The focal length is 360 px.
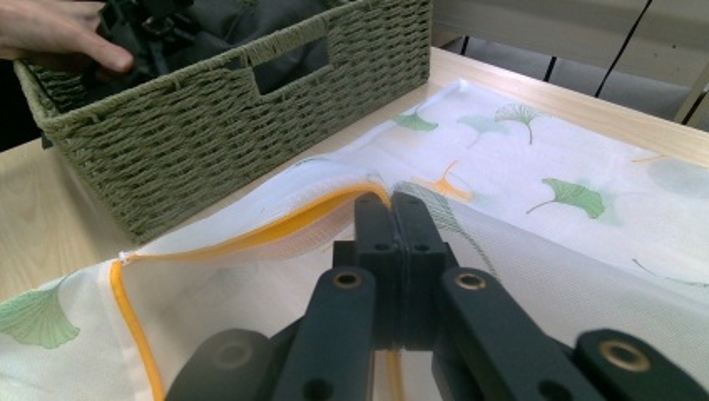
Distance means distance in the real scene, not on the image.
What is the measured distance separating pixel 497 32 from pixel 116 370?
167.8 centimetres

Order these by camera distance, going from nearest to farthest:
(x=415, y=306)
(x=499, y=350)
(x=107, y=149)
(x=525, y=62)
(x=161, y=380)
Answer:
1. (x=499, y=350)
2. (x=415, y=306)
3. (x=161, y=380)
4. (x=107, y=149)
5. (x=525, y=62)

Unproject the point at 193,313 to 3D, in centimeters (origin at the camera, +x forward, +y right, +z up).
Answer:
(25.7, -11.4, -8.1)

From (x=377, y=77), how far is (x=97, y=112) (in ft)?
0.864

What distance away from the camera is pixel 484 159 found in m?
0.350

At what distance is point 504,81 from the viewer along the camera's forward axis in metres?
0.453

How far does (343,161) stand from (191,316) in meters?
0.195

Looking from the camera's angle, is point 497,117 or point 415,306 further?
point 497,117

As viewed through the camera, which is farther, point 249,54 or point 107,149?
point 249,54

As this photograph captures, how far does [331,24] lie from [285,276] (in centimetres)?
22.9

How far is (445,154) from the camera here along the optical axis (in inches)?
14.19

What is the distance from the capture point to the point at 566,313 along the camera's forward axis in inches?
8.93

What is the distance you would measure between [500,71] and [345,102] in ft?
0.744

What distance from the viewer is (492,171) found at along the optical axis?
1.109 feet

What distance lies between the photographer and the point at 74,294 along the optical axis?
0.885 ft

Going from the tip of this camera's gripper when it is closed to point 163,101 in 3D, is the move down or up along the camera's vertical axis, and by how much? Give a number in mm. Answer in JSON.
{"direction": "up", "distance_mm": 80}

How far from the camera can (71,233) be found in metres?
0.327

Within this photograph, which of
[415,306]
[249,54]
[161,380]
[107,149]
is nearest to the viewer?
[415,306]

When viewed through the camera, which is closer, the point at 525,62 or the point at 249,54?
the point at 249,54

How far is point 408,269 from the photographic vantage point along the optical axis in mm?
79

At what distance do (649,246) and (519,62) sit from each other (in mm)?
1629

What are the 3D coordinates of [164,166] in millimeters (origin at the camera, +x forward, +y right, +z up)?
(292, -153, 27)

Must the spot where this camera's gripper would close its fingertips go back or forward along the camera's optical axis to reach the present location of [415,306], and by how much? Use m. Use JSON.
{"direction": "back", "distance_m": 0.032}

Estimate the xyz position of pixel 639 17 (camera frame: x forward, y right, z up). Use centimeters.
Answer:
(113.5, 89.8, 57.5)

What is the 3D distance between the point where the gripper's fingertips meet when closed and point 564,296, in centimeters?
18.6

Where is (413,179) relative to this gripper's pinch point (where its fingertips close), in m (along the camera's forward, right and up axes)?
(0.227, 0.047, 0.026)

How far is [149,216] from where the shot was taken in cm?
30.2
